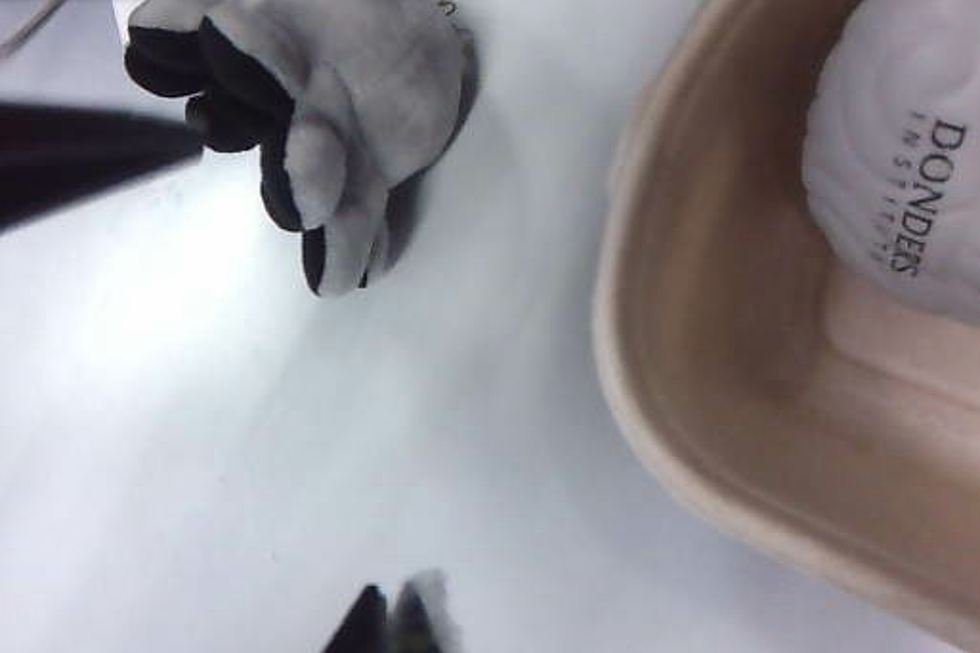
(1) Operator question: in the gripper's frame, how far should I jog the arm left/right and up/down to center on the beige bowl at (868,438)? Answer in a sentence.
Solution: The in-plane displacement from the gripper axis to the beige bowl at (868,438) amounts to 8.7 cm to the right and 4.1 cm down.
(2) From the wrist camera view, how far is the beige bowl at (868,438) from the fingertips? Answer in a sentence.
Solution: The beige bowl sits 11.9 cm from the gripper's fingertips.
